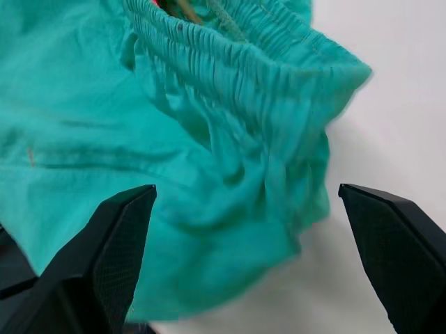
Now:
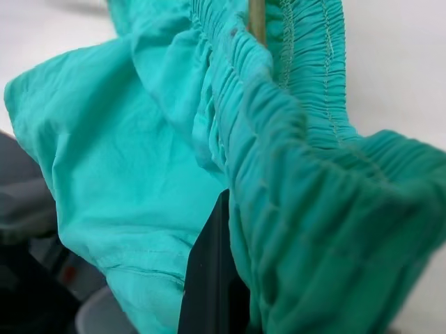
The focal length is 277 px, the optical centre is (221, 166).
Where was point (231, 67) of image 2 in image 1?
moved
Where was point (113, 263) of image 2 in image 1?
moved
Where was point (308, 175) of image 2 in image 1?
moved
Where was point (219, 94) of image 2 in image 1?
moved
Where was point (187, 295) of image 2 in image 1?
on the gripper
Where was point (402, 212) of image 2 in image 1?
on the gripper
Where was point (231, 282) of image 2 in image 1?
on the gripper
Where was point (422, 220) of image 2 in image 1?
on the gripper
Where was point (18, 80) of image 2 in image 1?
out of view
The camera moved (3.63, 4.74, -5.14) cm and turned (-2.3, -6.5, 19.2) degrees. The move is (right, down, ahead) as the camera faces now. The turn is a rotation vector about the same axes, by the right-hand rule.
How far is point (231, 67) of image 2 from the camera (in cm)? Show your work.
Match in image 1: it moved, so can't triangulate
Depth by eye ≈ 8.4 cm
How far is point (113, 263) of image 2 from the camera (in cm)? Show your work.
Match in image 1: it moved, so can't triangulate
Depth by eye ≈ 11.2 cm
